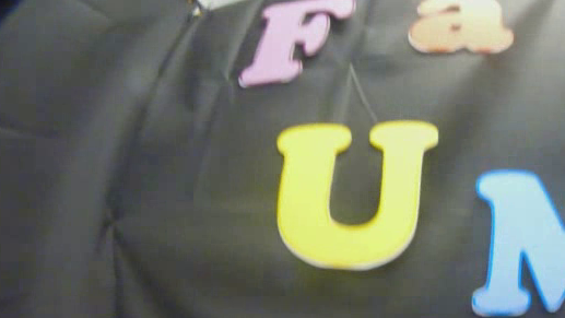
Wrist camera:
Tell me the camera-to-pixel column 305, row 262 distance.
723 mm

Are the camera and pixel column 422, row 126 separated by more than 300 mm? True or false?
True

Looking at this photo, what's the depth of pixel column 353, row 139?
793 mm

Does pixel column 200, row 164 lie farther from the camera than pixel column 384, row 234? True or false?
True

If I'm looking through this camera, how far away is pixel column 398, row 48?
824 mm

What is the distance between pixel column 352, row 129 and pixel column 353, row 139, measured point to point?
28 mm

